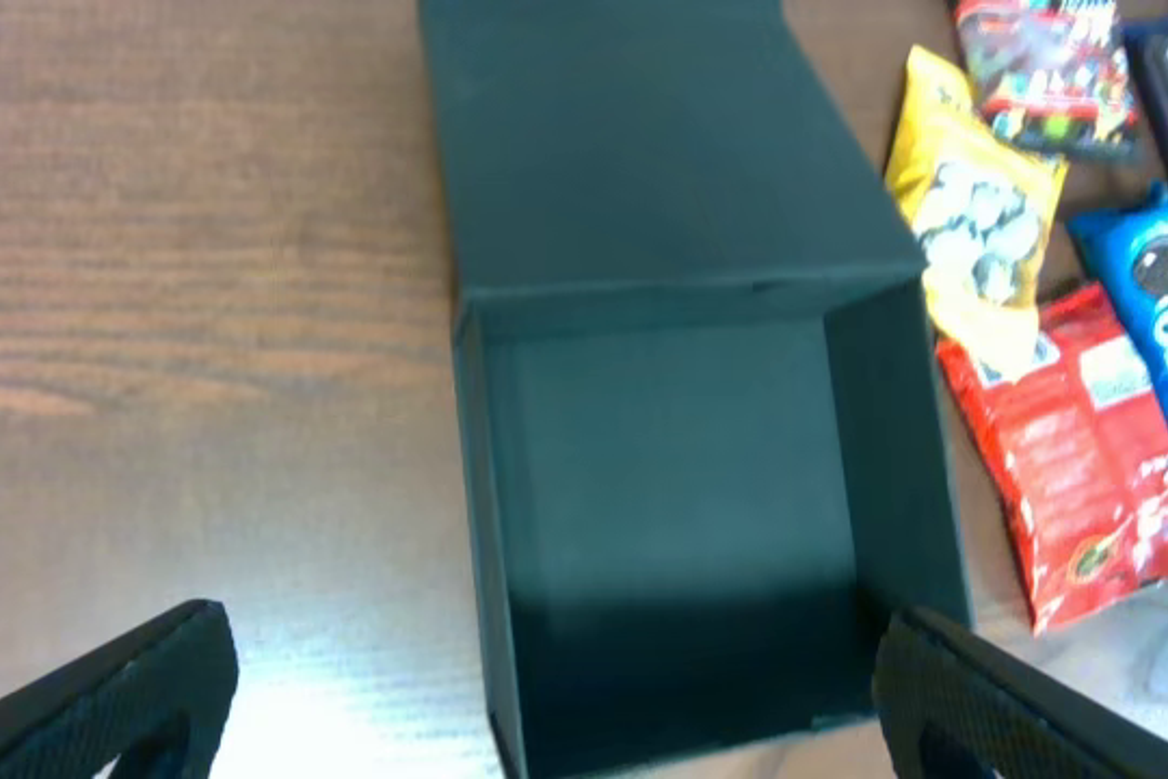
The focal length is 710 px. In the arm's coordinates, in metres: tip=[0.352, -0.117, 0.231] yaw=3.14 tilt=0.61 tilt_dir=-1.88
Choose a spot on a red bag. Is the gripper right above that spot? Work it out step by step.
Red bag: pixel (1115, 531)
Spot straight below the gripper: (443, 522)
Error right in the image ~ 0.345 m
Error up in the image ~ -0.005 m
Image right, in the arm's axes = (cos(yaw), sin(yaw)) = (cos(3.14), sin(3.14)) = (-1.000, 0.002)
Image up, in the arm's axes = (-sin(yaw), cos(yaw)) = (-0.002, -1.000)
Move = error right * image right + error up * image up = 0.345 * (-1.000, 0.002) + (-0.005) * (-0.002, -1.000) = (-0.345, 0.006) m
New position = tip + move = (0.352, -0.117) + (-0.345, 0.006) = (0.007, -0.111) m
Distance to move = sqrt((-0.345)**2 + 0.006**2) = 0.345 m
Lined up (within 0.02 m)? 0.345 >= 0.02, so no
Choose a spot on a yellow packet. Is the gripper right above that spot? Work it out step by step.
Yellow packet: pixel (974, 187)
Spot straight below the gripper: (443, 522)
Error right in the image ~ 0.267 m
Error up in the image ~ 0.172 m
Image right, in the arm's axes = (cos(yaw), sin(yaw)) = (cos(3.14), sin(3.14)) = (-1.000, 0.002)
Image up, in the arm's axes = (-sin(yaw), cos(yaw)) = (-0.002, -1.000)
Move = error right * image right + error up * image up = 0.267 * (-1.000, 0.002) + 0.172 * (-0.002, -1.000) = (-0.267, -0.171) m
New position = tip + move = (0.352, -0.117) + (-0.267, -0.171) = (0.085, -0.288) m
Distance to move = sqrt((-0.267)**2 + (-0.171)**2) = 0.317 m
Lined up (within 0.02 m)? 0.317 >= 0.02, so no
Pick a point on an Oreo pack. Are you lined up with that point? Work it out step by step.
Oreo pack: pixel (1147, 247)
Spot straight below the gripper: (443, 522)
Error right in the image ~ 0.369 m
Error up in the image ~ 0.146 m
Image right, in the arm's axes = (cos(yaw), sin(yaw)) = (cos(3.14), sin(3.14)) = (-1.000, 0.002)
Image up, in the arm's axes = (-sin(yaw), cos(yaw)) = (-0.002, -1.000)
Move = error right * image right + error up * image up = 0.369 * (-1.000, 0.002) + 0.146 * (-0.002, -1.000) = (-0.369, -0.145) m
New position = tip + move = (0.352, -0.117) + (-0.369, -0.145) = (-0.017, -0.262) m
Distance to move = sqrt((-0.369)**2 + (-0.145)**2) = 0.396 m
Lined up (within 0.02 m)? 0.396 >= 0.02, so no
